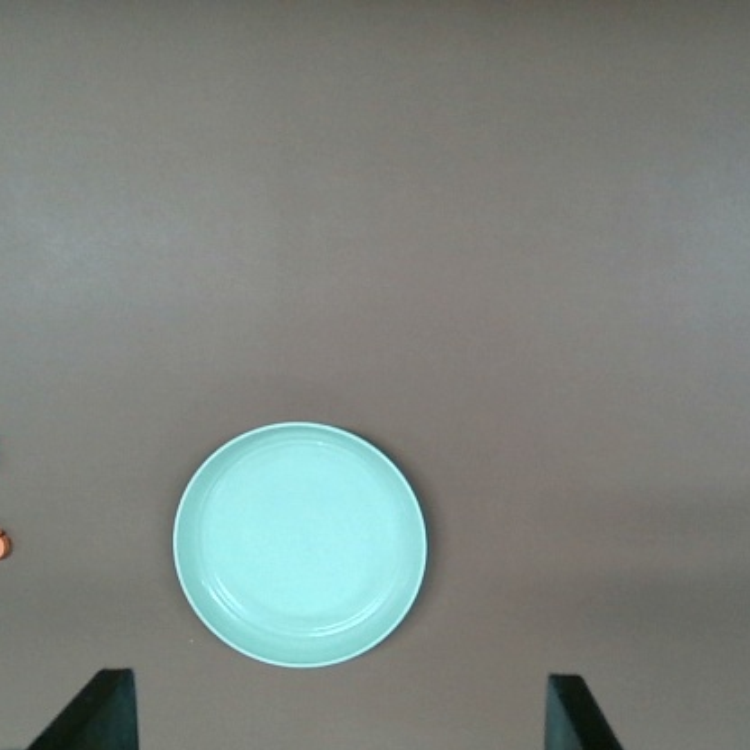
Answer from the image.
**Question:** The blue plate @ (300, 530) width in metres?
**Answer:** approx. 0.199 m

**Question:** What's the camera's distance to the blue plate @ (300, 530) in metres?
**Answer:** approx. 0.565 m

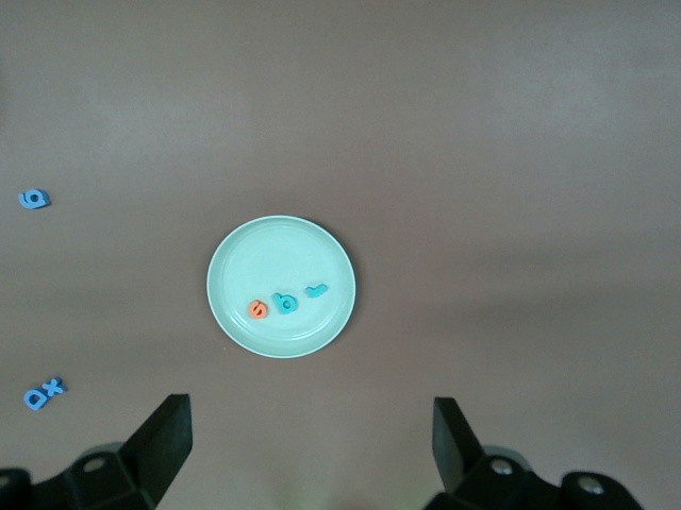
**Question:** What's the camera's distance to the blue plate @ (280, 284) in metres?
**Answer:** approx. 0.570 m

